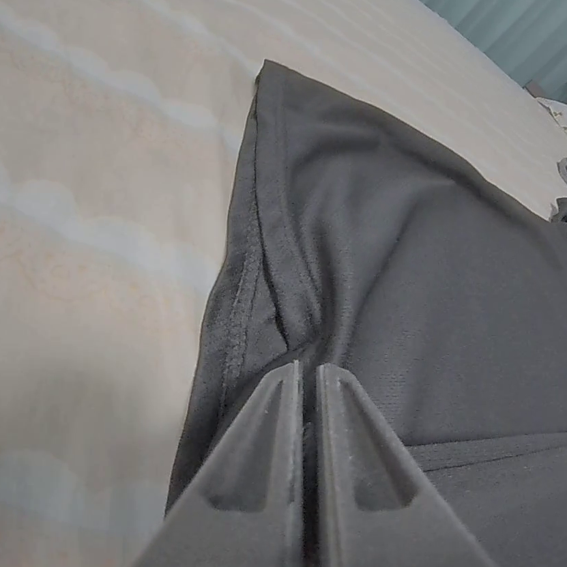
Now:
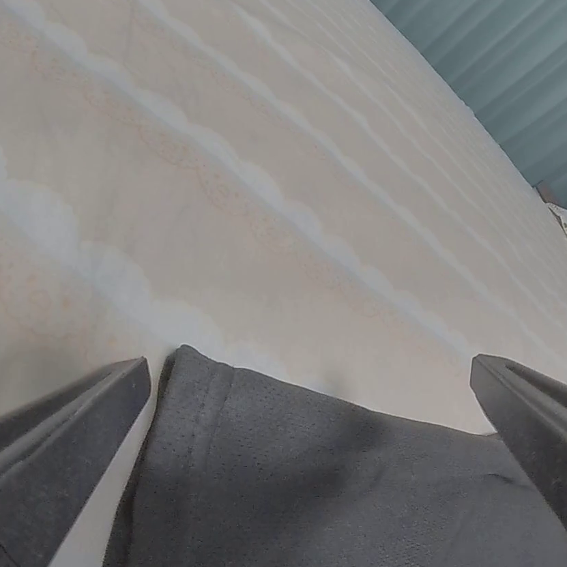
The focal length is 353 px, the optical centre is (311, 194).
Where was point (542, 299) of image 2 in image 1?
[518, 142]
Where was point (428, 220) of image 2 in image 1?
[399, 66]
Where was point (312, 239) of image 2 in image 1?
[317, 53]
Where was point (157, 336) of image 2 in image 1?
[252, 67]
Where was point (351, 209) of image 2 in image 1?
[339, 47]
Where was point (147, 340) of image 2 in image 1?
[248, 68]
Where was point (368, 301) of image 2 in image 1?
[358, 85]
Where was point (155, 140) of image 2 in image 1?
[225, 5]
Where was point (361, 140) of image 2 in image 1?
[341, 19]
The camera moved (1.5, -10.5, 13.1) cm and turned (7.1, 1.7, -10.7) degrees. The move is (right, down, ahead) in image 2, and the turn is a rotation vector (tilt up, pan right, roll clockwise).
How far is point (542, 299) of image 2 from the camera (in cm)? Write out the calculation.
Match in image 1: (518, 142)
Lens distortion: too large to triangulate
Estimated depth ≈ 44.3 cm
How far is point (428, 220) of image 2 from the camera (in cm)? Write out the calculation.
Match in image 1: (399, 66)
Lens distortion: too large to triangulate
Estimated depth ≈ 29.6 cm
